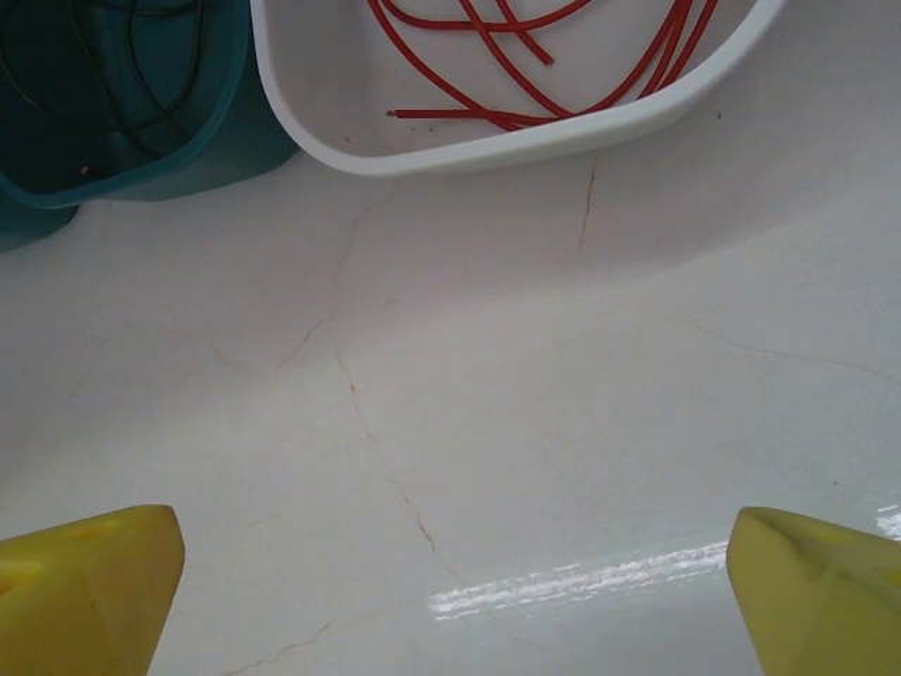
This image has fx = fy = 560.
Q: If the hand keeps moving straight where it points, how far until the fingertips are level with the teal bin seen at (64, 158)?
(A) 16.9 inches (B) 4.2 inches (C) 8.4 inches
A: (C) 8.4 inches
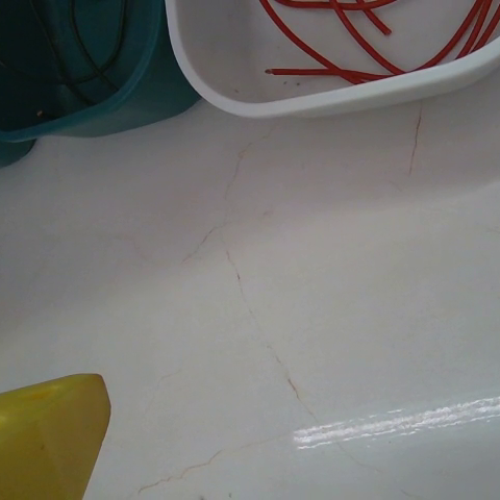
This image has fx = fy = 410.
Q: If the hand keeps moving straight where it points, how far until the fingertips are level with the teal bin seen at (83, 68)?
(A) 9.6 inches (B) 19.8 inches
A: (A) 9.6 inches
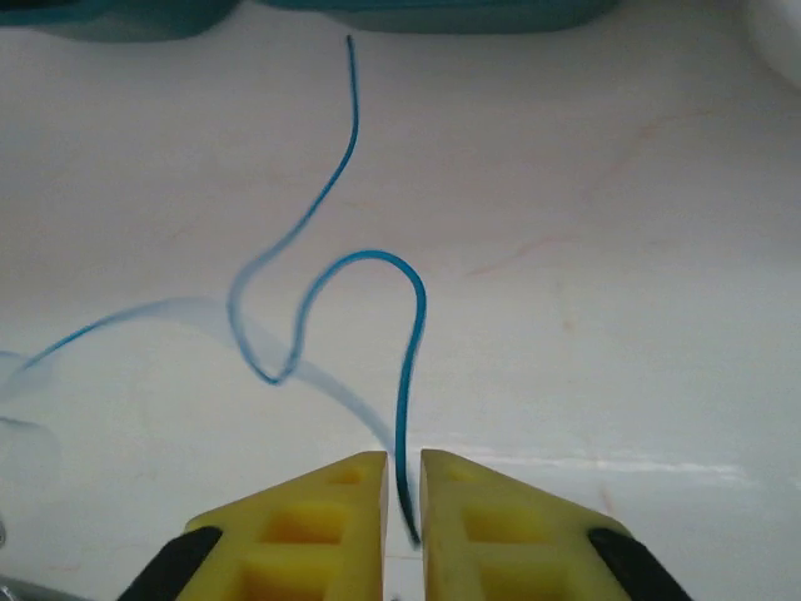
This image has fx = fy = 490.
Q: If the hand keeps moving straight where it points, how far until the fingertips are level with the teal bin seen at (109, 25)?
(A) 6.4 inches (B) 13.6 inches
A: (A) 6.4 inches
